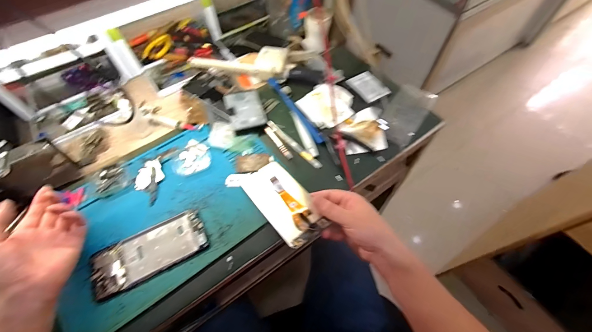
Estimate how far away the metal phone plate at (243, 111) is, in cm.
53.8
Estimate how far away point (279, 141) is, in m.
0.51
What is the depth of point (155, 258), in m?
0.41
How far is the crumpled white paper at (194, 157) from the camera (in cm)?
49.3
